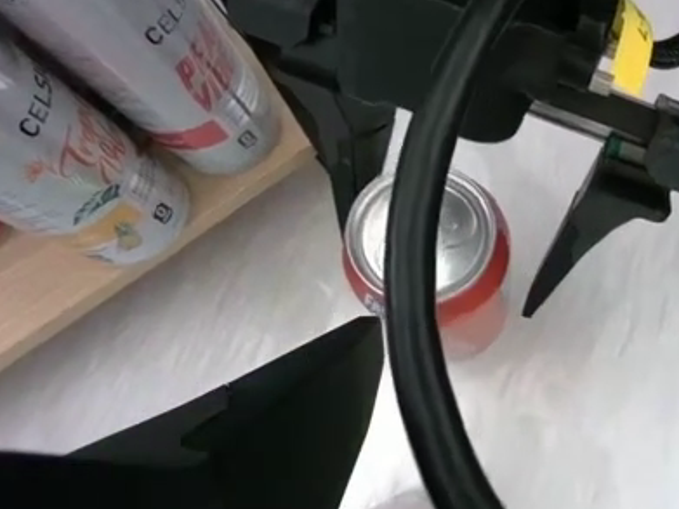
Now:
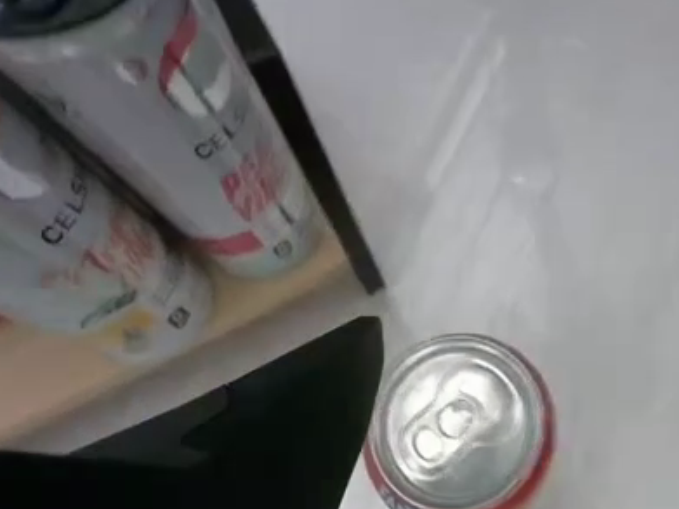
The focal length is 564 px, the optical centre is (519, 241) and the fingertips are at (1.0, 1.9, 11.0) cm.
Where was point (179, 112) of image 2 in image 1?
out of view
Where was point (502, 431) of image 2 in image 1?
[461, 235]
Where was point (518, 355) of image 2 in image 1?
[468, 175]
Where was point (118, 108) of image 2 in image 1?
out of view
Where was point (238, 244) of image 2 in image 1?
[204, 136]
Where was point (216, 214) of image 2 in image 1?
[176, 106]
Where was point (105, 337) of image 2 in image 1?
[98, 233]
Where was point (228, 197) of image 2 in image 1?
[185, 84]
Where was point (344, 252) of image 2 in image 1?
[306, 137]
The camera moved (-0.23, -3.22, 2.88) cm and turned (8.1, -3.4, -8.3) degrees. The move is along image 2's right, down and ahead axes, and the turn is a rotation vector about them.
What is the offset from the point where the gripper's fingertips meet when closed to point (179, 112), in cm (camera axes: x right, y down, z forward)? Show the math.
In image 1: out of view, so can't triangulate
Depth ≈ 17.7 cm
Right of the camera = (x − centre x) × depth ÷ focal length = (179 − 519) × 17.7 ÷ 564 = -10.7 cm
Down from the camera = (y − centre y) × depth ÷ focal length = (112 − 241) × 17.7 ÷ 564 = -4.0 cm
From the fingertips = (right, down, depth) − fingertips = (-10.7, -4.0, 17.7) − (1.0, 1.9, 11.0) = (-11.7, -5.9, 6.7) cm
Between the fingers? no
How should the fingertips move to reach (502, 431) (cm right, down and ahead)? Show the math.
In image 1: (461, 235)
Lens distortion: small
Corrected for the turn = (461, 235) rotated by (-8.1, 3.4, 8.3) degrees = (490, 309)
Disparity in y = 309 − 431 = -122 px
Pixels from centre = 309 − 241 = 68 px
Depth = (focal length × move down − pixels from centre × move ahead) ÷ disparity = (564 × (-3.22) − 68 × 2.88) ÷ (-122) = (-1816.08 − 195.84) ÷ (-122) = -2011.92 ÷ (-122) = 16.5 cm
Right of the camera = (x − centre x) × depth ÷ focal length = (502 − 519) × 16.5 ÷ 564 = -0.5 cm
Down from the camera = (y − centre y) × depth ÷ focal length = (431 − 241) × 16.5 ÷ 564 = 5.6 cm
From the fingertips = (right, down, depth) − fingertips = (-0.5, 5.6, 16.5) − (1.0, 1.9, 11.0) = (-1.5, 3.7, 5.5) cm
Between the fingers? no
